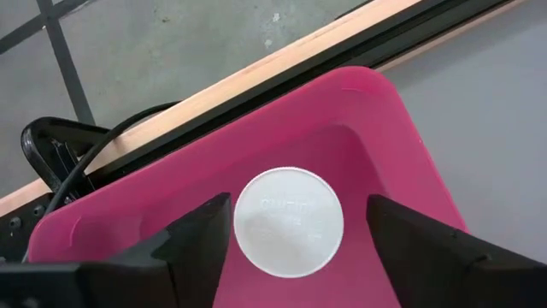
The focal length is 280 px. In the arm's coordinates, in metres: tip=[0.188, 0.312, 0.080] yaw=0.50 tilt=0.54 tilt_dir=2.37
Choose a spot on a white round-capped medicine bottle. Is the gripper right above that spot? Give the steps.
White round-capped medicine bottle: pixel (290, 223)
Where the gripper would land: (301, 205)
Gap right in the image ≈ -0.005 m
Gap up in the image ≈ -0.007 m
Image right, in the arm's axes = (cos(yaw), sin(yaw)) = (cos(0.50), sin(0.50)) = (0.878, 0.479)
Image up, in the arm's axes = (-sin(yaw), cos(yaw)) = (-0.479, 0.878)
Move = gap right × image right + gap up × image up = -0.005 × (0.878, 0.479) + (-0.007) × (-0.479, 0.878) = (-0.001, -0.009) m
New position = tip + move = (0.188, 0.312) + (-0.001, -0.009) = (0.187, 0.303) m
Length of the move = √((-0.001)² + (-0.009)²) = 0.009 m
Lined up (within 0.02 m)? 0.009 < 0.02, so yes
